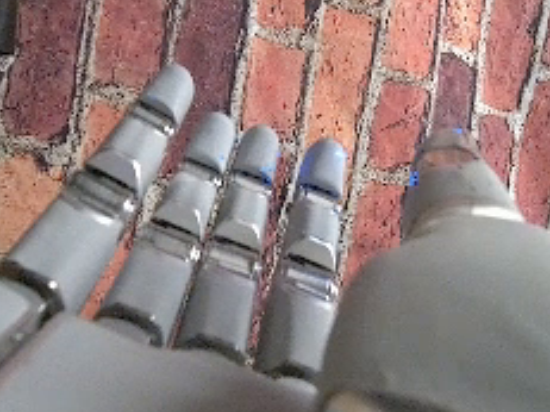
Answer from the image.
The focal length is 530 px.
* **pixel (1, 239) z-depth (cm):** 44
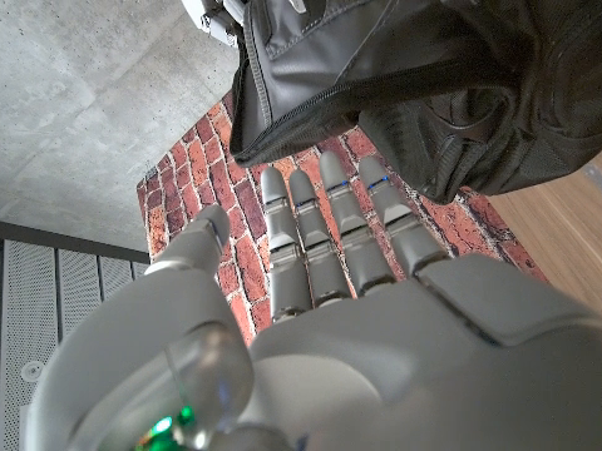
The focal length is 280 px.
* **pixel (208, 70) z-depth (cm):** 103
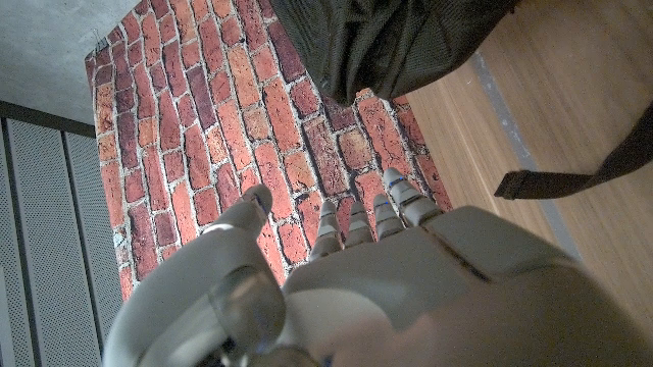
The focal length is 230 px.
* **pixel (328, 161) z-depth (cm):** 52
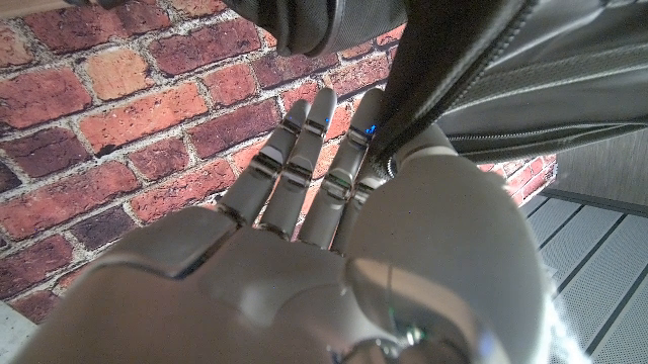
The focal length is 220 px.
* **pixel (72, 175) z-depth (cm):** 38
